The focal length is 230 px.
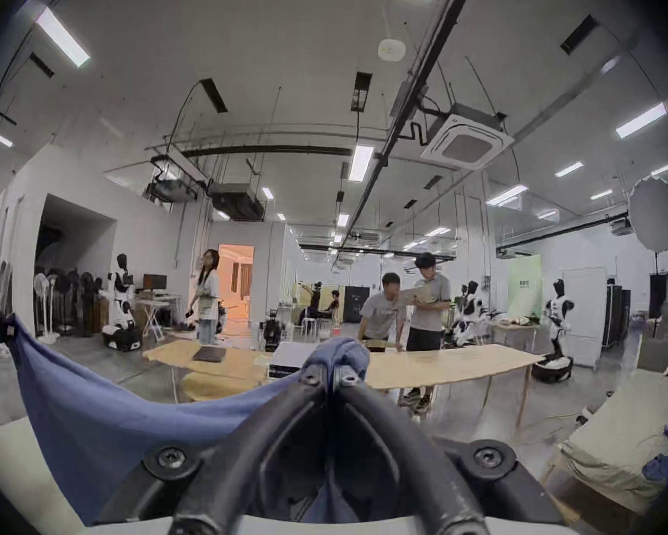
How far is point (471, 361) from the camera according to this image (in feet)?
5.385

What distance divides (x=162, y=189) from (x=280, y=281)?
4.045 meters

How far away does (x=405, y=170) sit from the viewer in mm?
6710

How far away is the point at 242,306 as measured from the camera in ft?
20.832

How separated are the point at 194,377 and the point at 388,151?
4151mm

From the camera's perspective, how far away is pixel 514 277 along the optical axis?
159.66 inches

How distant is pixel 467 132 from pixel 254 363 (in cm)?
334.0

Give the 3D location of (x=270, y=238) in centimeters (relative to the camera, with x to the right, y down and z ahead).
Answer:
(-183.3, -84.7, 629.5)

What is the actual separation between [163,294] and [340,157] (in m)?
6.351

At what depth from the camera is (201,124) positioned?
4510 millimetres

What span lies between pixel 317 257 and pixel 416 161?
17.976ft

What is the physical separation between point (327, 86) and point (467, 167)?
316.2 centimetres

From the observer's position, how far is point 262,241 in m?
6.261

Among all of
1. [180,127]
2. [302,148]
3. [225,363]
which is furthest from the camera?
[180,127]

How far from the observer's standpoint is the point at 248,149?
11.708 ft

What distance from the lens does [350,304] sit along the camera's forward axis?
322.48 inches

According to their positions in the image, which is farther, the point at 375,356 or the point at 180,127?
the point at 180,127

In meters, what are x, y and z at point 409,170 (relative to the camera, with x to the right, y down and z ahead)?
(2.456, -3.160, 6.701)

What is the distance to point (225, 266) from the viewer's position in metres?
6.379

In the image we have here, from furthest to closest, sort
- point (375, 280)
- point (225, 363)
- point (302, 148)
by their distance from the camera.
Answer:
point (375, 280)
point (302, 148)
point (225, 363)

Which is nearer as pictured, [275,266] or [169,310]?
[169,310]

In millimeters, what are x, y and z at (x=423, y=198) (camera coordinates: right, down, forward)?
(3677, -2805, 8579)

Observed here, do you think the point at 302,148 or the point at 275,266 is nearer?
the point at 302,148
